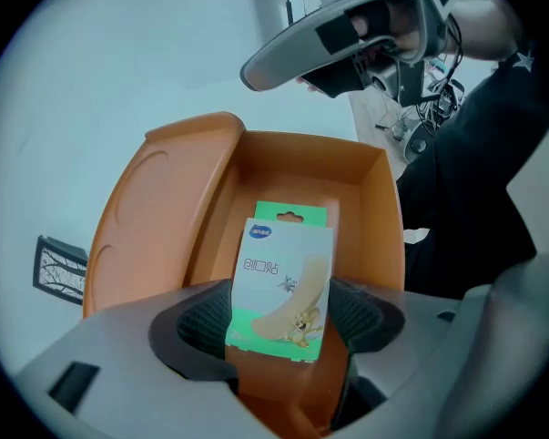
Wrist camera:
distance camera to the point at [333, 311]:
7.8cm
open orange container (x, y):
[161, 210]
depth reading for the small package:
9.6cm
